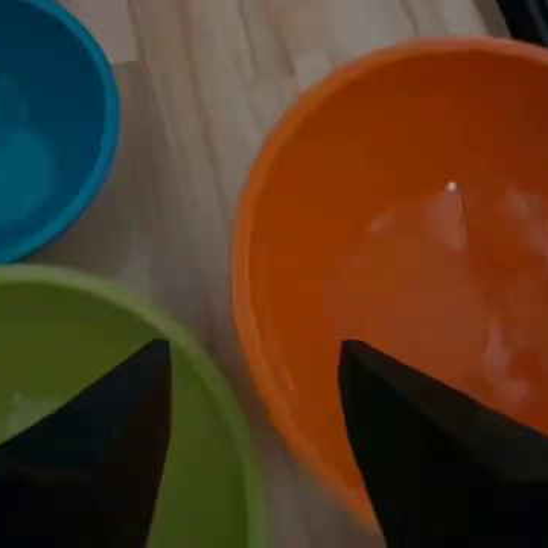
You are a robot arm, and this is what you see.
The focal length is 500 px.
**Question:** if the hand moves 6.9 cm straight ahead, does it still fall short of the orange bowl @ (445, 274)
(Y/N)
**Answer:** Y.

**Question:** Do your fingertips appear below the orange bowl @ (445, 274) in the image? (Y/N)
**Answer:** Y.

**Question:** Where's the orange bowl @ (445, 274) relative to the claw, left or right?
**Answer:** Right.

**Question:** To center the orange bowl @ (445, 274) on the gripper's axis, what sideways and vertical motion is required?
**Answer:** 12.7 cm right / 4.2 cm down.

